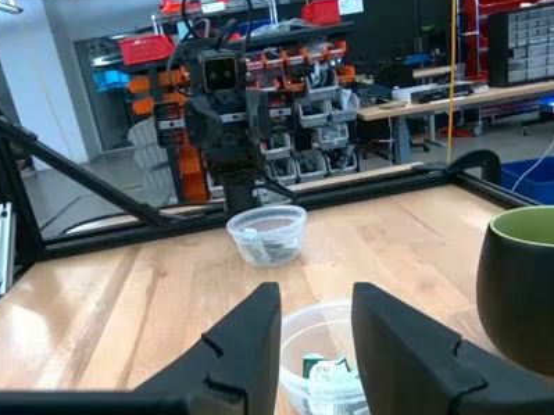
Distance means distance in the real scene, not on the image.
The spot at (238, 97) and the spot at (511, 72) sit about 2.32m from each other.
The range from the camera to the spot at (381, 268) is 0.52m.
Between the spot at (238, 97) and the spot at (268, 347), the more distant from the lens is the spot at (238, 97).
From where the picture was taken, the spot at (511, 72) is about 2.43m away.
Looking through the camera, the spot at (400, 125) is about 2.59m away.
